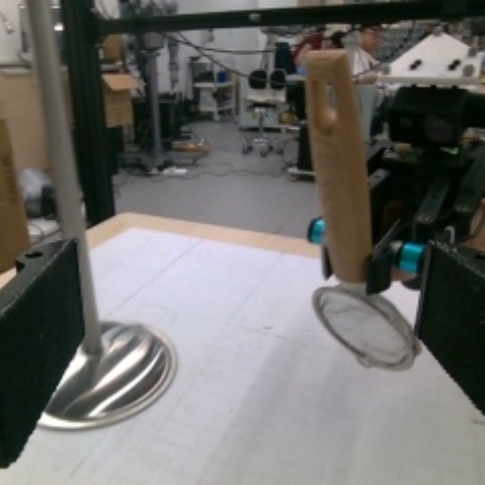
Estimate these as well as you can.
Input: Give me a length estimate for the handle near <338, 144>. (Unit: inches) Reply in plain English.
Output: Based on the photo, the length of the handle near <338, 144> is estimated at 4 in.
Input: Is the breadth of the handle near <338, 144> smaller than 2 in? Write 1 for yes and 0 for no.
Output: 1
